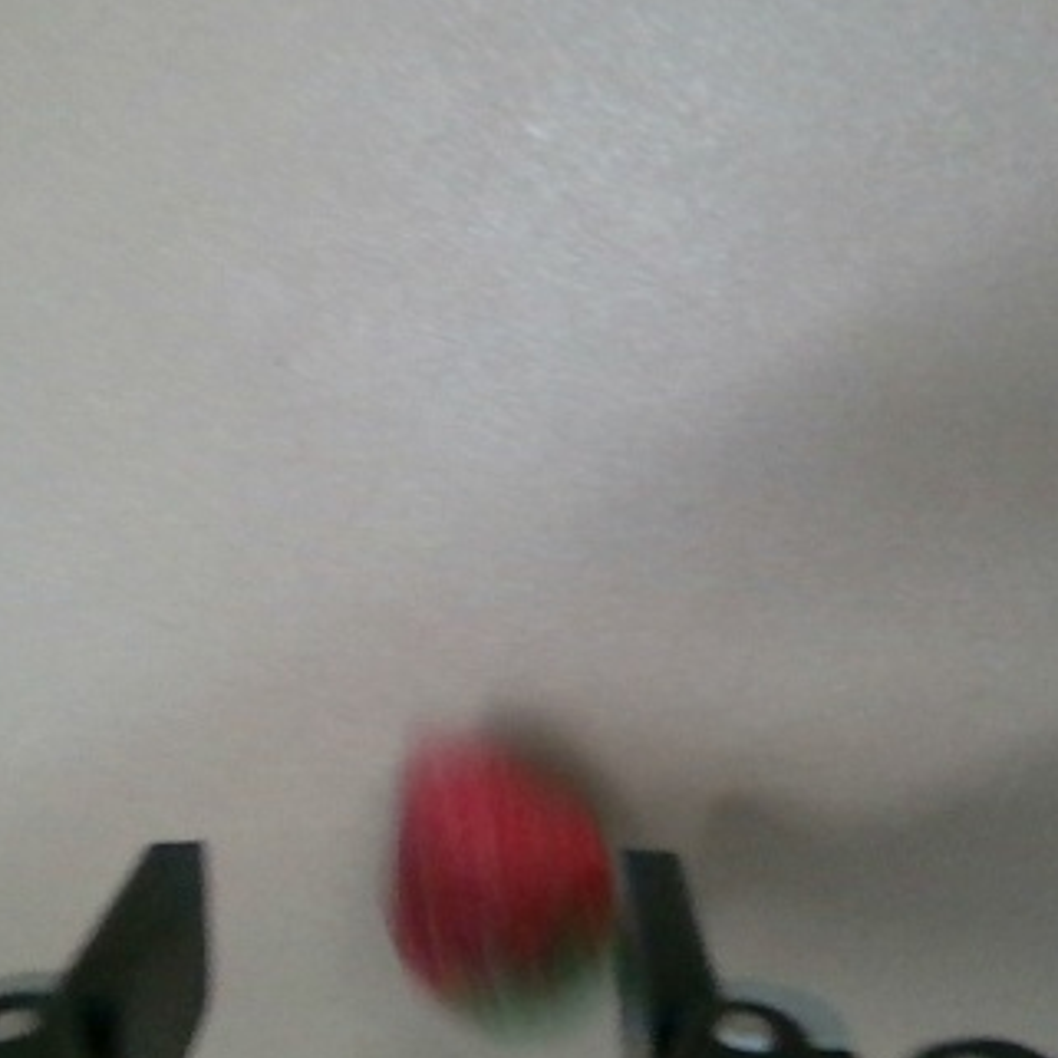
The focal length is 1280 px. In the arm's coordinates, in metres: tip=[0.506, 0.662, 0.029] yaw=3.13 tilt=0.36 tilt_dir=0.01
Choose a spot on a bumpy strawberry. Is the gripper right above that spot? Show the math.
Bumpy strawberry: at (505, 865)
Where the gripper would land: (477, 848)
Offset right in the image ≈ 0.004 m
Offset up in the image ≈ -0.002 m
Image right, in the arm's axes = (cos(yaw), sin(yaw)) = (cos(3.13), sin(3.13)) = (-1.000, 0.012)
Image up, in the arm's axes = (-sin(yaw), cos(yaw)) = (-0.012, -1.000)
Move = offset right · image right + offset up · image up = 0.004 · (-1.000, 0.012) + (-0.002) · (-0.012, -1.000) = (-0.004, 0.002) m
Goal = tip + move = (0.506, 0.662) + (-0.004, 0.002) = (0.502, 0.664) m
Length of the move = √((-0.004)² + 0.002²) = 0.004 m
Lined up (within 0.02 m)? 0.004 < 0.02, so yes
